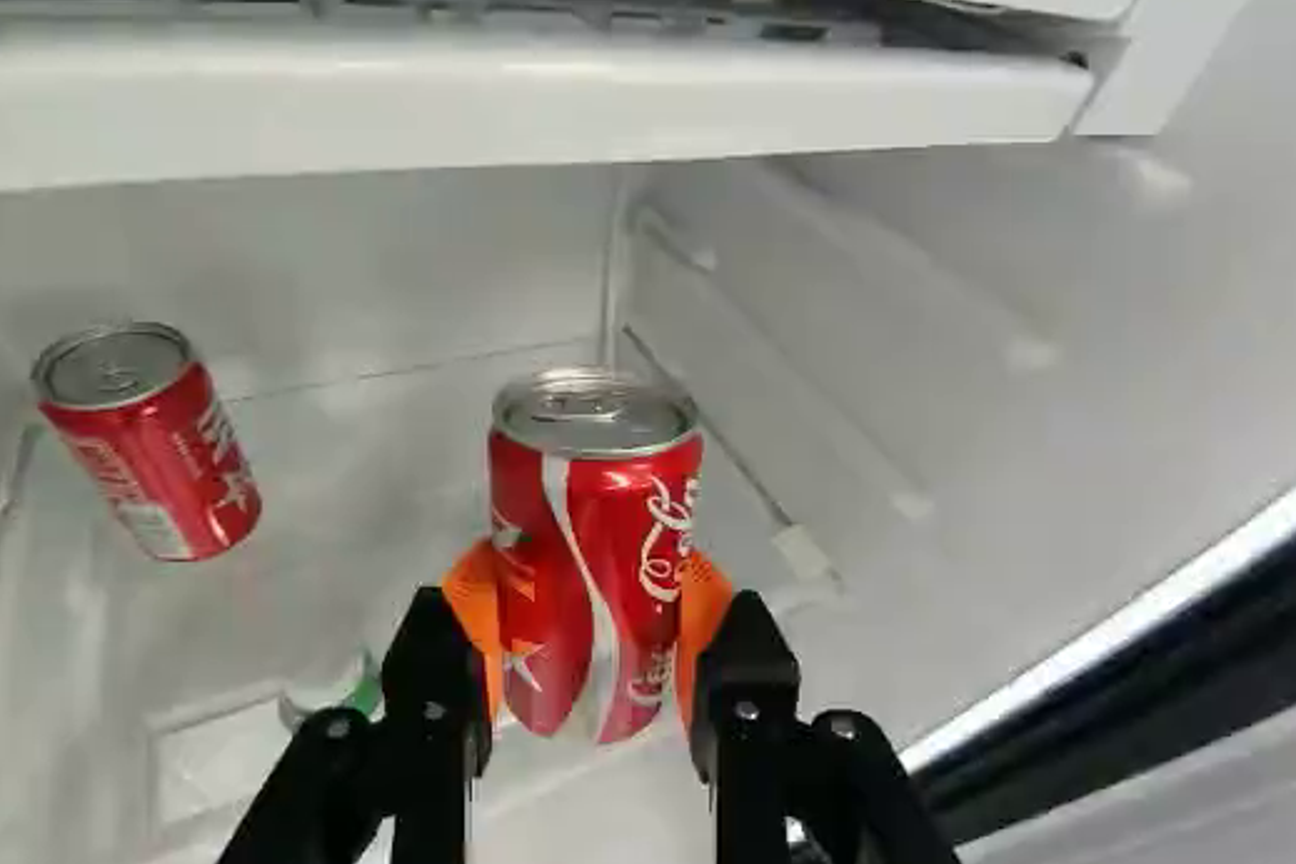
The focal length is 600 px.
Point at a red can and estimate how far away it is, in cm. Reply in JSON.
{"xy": [136, 410], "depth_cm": 22.2}
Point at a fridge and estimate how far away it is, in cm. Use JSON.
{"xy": [952, 161], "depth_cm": 21.7}
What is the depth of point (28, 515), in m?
0.30
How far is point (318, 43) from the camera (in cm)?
7.4
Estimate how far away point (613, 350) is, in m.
0.47
